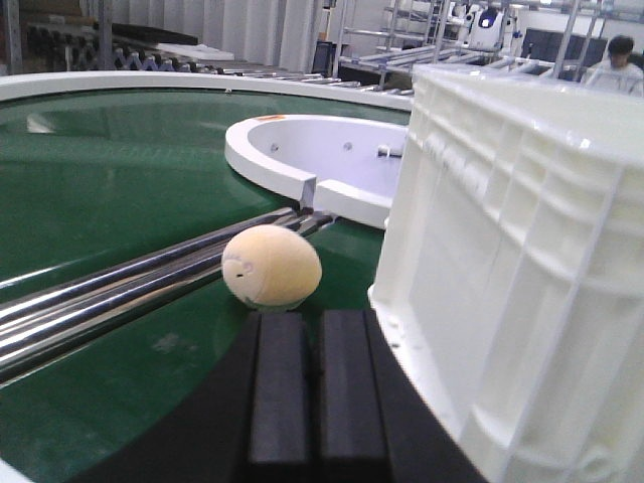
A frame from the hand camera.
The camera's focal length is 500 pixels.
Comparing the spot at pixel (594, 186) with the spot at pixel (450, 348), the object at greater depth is the spot at pixel (450, 348).
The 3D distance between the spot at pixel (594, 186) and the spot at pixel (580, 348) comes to 6.8 centimetres.
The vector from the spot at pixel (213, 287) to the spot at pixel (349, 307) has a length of 12.9 centimetres.
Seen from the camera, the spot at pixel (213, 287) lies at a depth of 47.0 centimetres.
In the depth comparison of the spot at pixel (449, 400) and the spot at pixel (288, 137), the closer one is the spot at pixel (449, 400).
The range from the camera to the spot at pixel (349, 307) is 46.7 centimetres.
